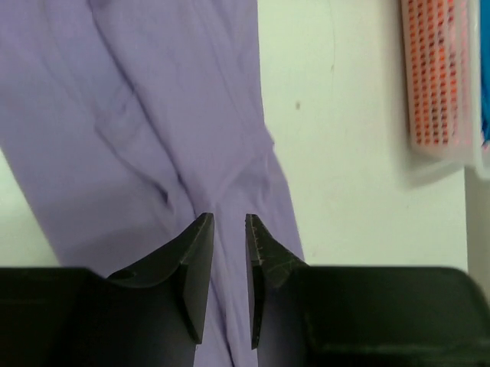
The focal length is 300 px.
- Given the gripper's current pointing direction, how far ahead of the fingertips is the cloth at 133,131?
- 4.2in.
- remaining TCP advance to the white basket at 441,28?
- 11.9in.
- In this wrist-cam shot, is the cloth at 133,131 right of the fingers? Yes or no?
- No.
- Q: lateral offset of the white basket from the end effector's fingertips.
- 9.9in to the right.
